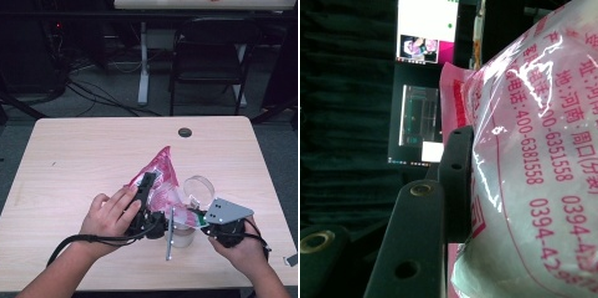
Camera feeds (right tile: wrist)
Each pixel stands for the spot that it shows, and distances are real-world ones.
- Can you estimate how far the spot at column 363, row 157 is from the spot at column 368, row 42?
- 0.82m
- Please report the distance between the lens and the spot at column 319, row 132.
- 2.16m
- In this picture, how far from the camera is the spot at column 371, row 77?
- 2.04m
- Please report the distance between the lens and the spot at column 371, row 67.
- 2.03m
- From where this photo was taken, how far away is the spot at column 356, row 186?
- 2.16m
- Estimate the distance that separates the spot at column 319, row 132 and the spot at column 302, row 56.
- 0.55m
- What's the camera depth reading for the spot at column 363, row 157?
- 2.12m
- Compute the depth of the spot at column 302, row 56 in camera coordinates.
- 2.10m
